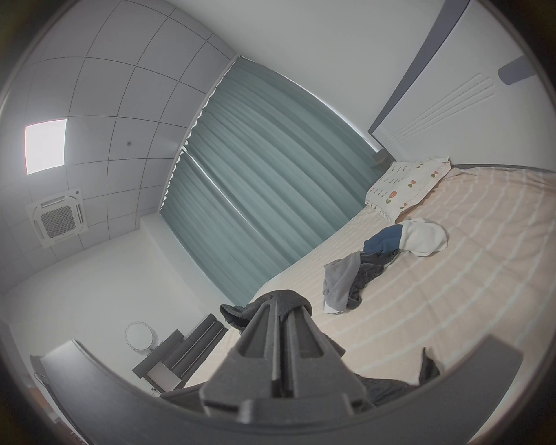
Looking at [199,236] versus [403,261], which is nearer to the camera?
[403,261]

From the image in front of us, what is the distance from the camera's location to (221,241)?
7.632 feet

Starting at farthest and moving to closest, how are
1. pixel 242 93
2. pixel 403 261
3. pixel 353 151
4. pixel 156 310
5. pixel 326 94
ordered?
pixel 156 310 > pixel 242 93 > pixel 353 151 > pixel 326 94 > pixel 403 261

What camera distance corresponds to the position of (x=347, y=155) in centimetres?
140.6

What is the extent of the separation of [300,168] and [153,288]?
317.1 cm

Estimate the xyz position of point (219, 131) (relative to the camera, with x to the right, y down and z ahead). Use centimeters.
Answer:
(-81.7, -127.5, 181.9)

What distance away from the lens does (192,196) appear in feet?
7.60

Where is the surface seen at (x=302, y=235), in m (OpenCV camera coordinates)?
(0.310, 0.154, 1.827)

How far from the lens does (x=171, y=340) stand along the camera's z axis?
1.60 metres

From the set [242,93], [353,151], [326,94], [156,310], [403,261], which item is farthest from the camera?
[156,310]

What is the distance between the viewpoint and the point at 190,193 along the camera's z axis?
2314 mm

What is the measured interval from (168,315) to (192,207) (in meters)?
1.99

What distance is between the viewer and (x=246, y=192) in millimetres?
1937

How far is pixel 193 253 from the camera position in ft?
8.88

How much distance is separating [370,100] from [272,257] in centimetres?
197.3

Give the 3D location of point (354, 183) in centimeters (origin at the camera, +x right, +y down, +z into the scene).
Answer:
(81.3, -41.4, 146.7)

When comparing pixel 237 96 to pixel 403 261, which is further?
pixel 237 96

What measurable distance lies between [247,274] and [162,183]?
231.7 cm

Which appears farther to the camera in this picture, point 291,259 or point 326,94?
point 291,259

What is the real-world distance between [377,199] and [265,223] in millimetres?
1375

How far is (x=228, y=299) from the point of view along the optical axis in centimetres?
270.1

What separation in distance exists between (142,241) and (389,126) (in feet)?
13.46

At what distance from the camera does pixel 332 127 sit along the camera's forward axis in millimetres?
1373
